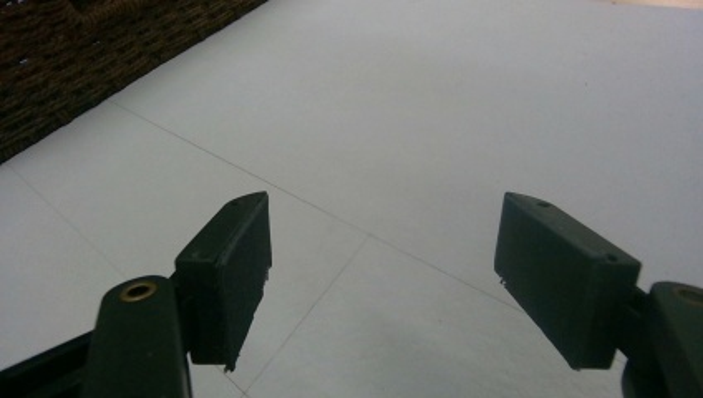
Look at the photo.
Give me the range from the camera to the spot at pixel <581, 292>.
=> 69 mm
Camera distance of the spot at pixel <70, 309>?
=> 190 mm
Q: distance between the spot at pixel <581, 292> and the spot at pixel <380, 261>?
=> 115 mm
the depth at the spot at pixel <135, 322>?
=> 57 mm
